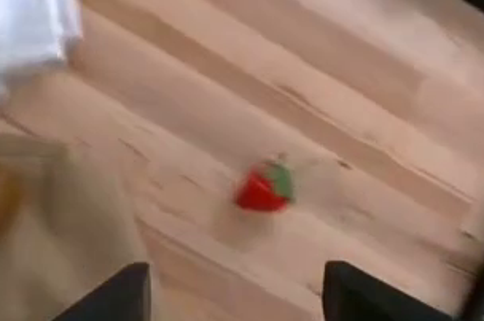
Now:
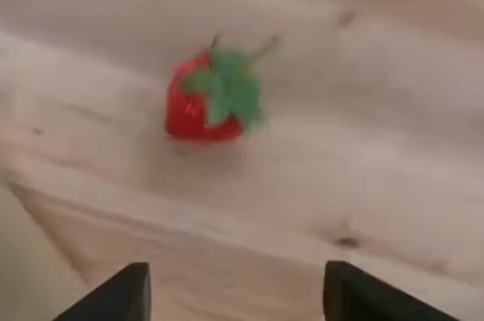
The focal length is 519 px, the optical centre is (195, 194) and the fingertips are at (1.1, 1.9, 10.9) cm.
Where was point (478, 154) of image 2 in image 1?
[402, 255]
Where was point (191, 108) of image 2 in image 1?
[263, 186]
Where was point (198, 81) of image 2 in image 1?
[268, 172]
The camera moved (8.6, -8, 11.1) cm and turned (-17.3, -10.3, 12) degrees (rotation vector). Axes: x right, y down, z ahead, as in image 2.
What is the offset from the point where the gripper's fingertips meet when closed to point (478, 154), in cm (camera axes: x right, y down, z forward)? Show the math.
In image 1: (402, 255)
Lens distortion: small
Corrected for the turn = (402, 255) rotated by (17.3, 10.3, -12) degrees = (519, 35)
Disparity in y = 35 - 154 = -119 px
Pixels from centre = 35 - 194 = -159 px
Depth = (focal length × move down - pixels from centre × move ahead) / disparity = (519 × (-8) - (-159) × 11.1) / (-119) = (-4152 - (-1764.9)) / (-119) = -2387.1 / (-119) = 20.1 cm
Right of the camera = (x - centre x) × depth / focal length = (478 - 195) × 20.1 / 519 = 11.0 cm
Down from the camera = (y - centre y) × depth / focal length = (154 - 194) × 20.1 / 519 = -1.5 cm
From the fingertips = (right, down, depth) - fingertips = (11.0, -1.5, 20.1) - (1.1, 1.9, 10.9) = (9.9, -3.4, 9.2) cm
Between the fingers? no
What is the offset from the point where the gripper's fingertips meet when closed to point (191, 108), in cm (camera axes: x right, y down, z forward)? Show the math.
In image 1: (263, 186)
Lens distortion: small
Corrected for the turn = (263, 186) rotated by (17.3, 10.3, -12) degrees = (347, -6)
Disparity in x = 347 - 191 = 156 px
Pixels from centre = 347 - 195 = 152 px
Depth = (focal length × move right - pixels from centre × move ahead) / disparity = (519 × 8.6 - 152 × 11.1) / 156 = (4463.4 - 1687.2) / 156 = 2776.2 / 156 = 17.8 cm
Right of the camera = (x - centre x) × depth / focal length = (191 - 195) × 17.8 / 519 = -0.1 cm
Down from the camera = (y - centre y) × depth / focal length = (108 - 194) × 17.8 / 519 = -2.9 cm
From the fingertips = (right, down, depth) - fingertips = (-0.1, -2.9, 17.8) - (1.1, 1.9, 10.9) = (-1.2, -4.8, 6.9) cm
Between the fingers? no
